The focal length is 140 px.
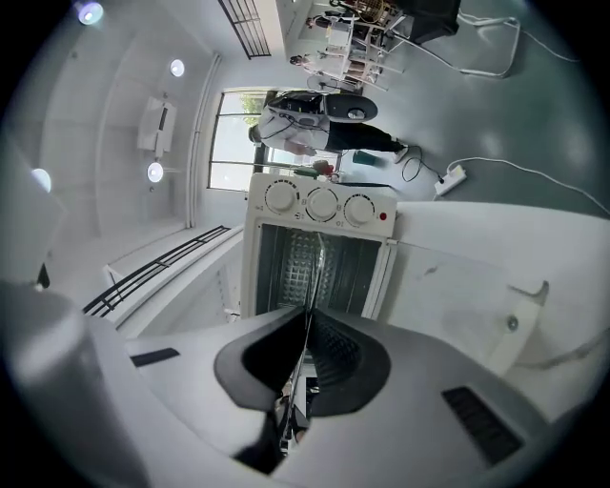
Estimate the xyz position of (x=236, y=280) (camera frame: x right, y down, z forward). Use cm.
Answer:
(-219.0, 126.9, 407.8)

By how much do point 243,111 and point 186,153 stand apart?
2.281 metres

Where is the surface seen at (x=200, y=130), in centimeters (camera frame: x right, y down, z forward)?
(-353.2, -358.7, 340.2)

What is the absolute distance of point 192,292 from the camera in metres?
1.752

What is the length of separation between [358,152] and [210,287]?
12.686 feet

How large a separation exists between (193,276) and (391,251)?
100.27 inches

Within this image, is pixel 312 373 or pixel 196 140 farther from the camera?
pixel 196 140

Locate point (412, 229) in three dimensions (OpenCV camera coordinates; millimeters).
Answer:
(174, -17, 213)

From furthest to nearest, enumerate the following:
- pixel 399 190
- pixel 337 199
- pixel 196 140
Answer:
1. pixel 196 140
2. pixel 399 190
3. pixel 337 199

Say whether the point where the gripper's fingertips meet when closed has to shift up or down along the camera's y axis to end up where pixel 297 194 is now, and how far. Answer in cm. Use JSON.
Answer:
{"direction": "up", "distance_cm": 12.3}

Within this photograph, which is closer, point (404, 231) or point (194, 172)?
point (404, 231)

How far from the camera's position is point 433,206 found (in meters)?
0.170

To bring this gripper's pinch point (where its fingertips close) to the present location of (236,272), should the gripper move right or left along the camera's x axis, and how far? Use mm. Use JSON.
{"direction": "left", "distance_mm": 2145}

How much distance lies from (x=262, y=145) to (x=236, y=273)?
4.030 metres

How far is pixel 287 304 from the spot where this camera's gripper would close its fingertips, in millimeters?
463

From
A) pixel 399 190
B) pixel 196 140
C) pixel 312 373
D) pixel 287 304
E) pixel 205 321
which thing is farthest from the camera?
pixel 196 140

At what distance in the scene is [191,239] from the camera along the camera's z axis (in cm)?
334.3

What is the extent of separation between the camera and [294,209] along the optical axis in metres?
0.223

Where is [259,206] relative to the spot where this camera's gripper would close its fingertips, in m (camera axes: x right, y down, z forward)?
(-0.070, -0.106, 0.114)

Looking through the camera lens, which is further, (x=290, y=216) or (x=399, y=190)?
(x=399, y=190)

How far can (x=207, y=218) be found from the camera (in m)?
4.441

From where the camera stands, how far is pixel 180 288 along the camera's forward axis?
1.554m

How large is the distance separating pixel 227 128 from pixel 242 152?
1079 mm

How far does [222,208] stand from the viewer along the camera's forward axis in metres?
4.375

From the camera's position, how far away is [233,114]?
350.1 centimetres

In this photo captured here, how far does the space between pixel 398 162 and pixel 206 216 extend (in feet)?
18.111

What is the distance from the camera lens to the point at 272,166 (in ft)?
13.563
